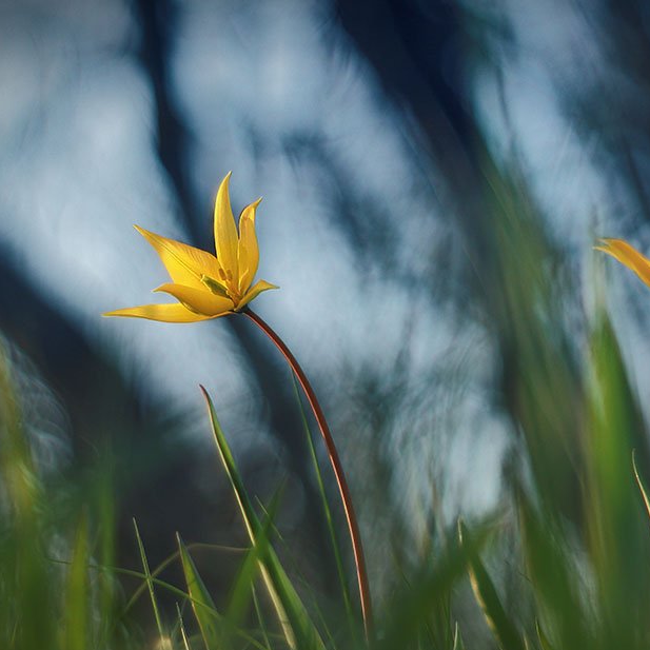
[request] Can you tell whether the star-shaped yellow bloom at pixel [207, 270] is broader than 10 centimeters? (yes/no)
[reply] No.
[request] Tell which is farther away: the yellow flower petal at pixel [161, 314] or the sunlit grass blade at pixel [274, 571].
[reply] The yellow flower petal.
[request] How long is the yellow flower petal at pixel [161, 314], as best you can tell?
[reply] About 4.4 centimeters.
